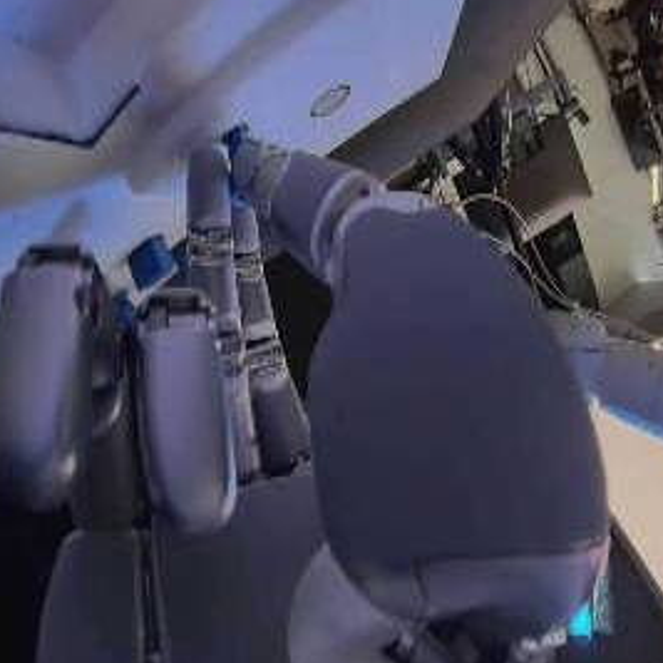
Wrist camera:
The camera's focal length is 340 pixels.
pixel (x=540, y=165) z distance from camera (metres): 1.283
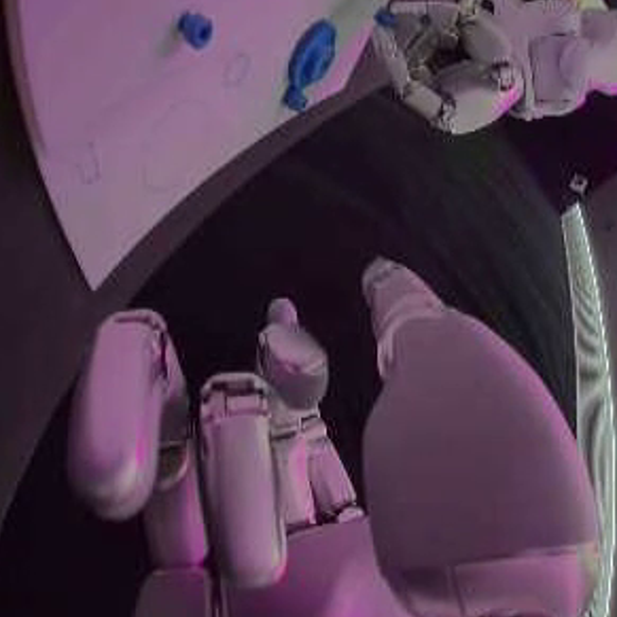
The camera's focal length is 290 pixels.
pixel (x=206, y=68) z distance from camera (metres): 0.165
